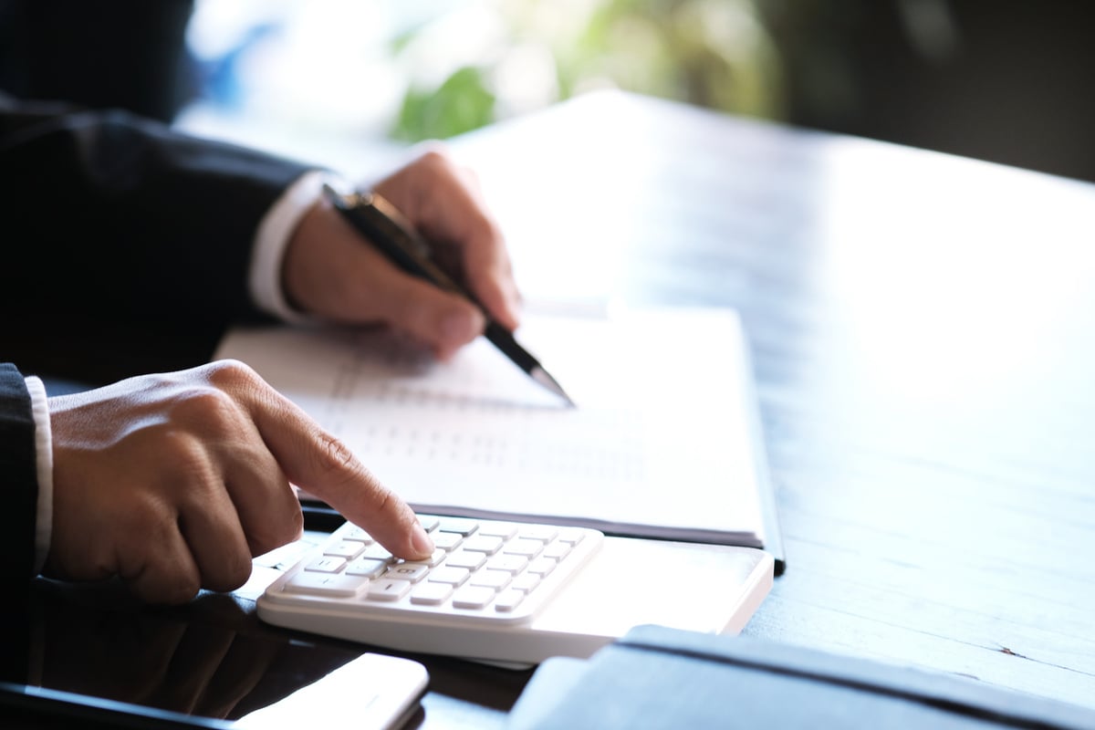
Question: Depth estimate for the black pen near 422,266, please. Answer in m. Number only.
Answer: 0.621

